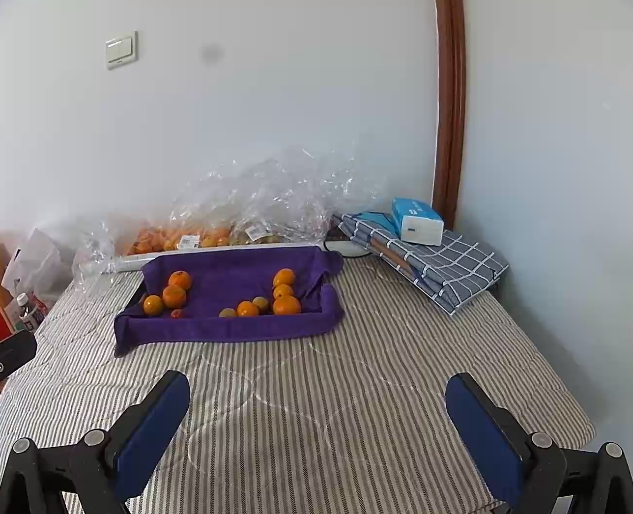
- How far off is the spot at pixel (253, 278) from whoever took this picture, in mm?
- ~535mm
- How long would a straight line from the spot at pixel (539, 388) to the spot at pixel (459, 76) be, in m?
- ~0.694m
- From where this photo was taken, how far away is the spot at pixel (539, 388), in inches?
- ~11.8in
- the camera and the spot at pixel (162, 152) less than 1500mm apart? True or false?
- True
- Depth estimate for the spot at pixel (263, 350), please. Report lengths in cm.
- ~39.3cm
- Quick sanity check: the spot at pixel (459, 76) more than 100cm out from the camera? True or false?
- False
